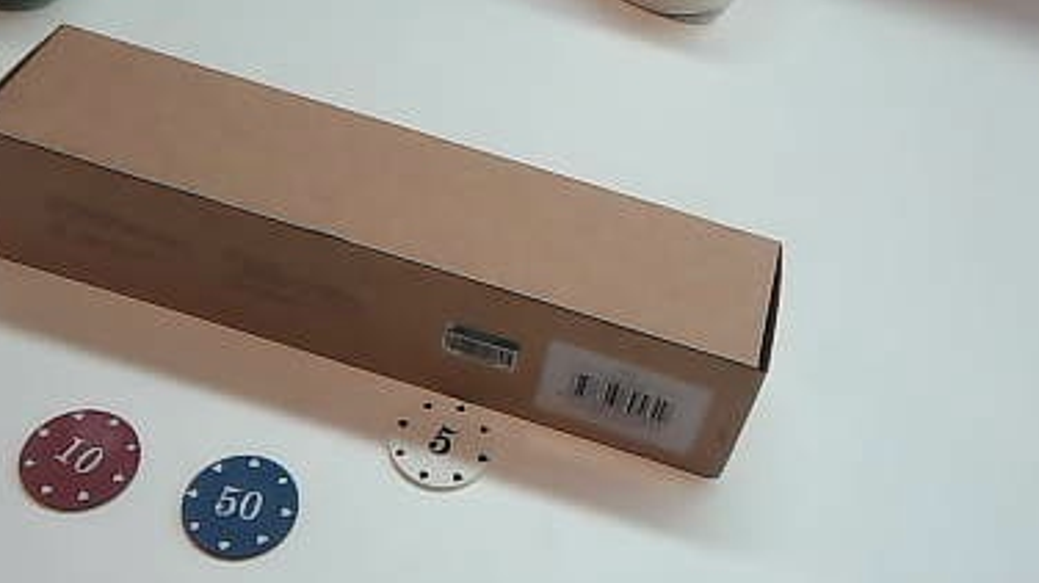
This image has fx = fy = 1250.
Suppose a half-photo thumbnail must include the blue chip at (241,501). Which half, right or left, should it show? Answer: left
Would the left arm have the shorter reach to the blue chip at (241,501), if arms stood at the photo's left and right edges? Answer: yes
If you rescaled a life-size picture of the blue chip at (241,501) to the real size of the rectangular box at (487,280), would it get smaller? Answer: no
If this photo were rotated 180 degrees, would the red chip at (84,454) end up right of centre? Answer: yes
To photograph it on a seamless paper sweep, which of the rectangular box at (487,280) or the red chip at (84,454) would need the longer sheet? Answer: the rectangular box
